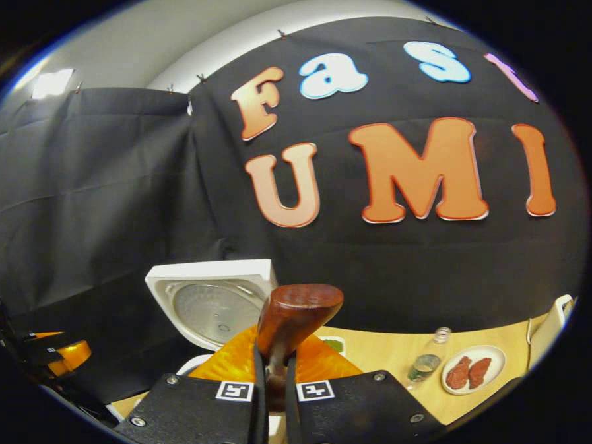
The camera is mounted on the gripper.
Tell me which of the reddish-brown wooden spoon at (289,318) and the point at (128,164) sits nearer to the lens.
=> reddish-brown wooden spoon at (289,318)
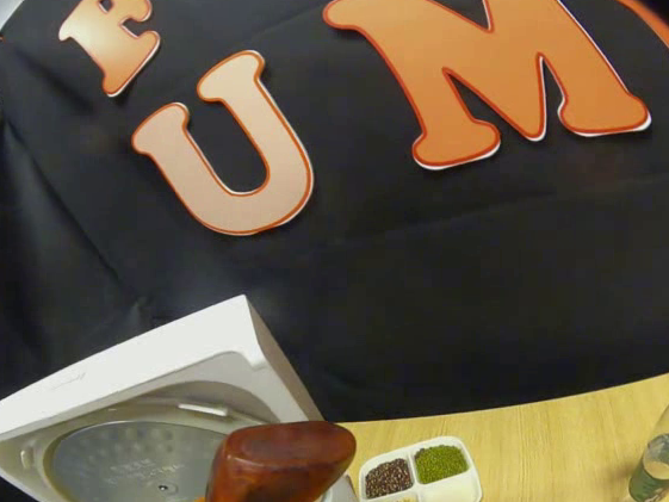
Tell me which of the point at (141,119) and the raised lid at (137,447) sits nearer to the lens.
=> raised lid at (137,447)
